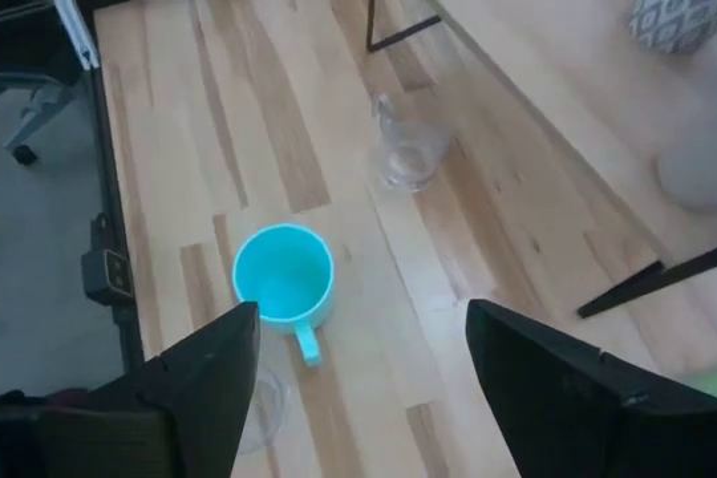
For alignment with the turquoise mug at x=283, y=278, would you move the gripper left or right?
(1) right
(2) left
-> (2) left
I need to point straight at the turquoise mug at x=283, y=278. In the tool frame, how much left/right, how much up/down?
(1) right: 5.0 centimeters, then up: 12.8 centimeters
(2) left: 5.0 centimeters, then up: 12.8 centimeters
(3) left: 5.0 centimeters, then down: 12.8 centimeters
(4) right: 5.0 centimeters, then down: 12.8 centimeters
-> (3) left: 5.0 centimeters, then down: 12.8 centimeters
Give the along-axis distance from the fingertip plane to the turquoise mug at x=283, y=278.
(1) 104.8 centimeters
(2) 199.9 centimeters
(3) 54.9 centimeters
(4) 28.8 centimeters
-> (4) 28.8 centimeters
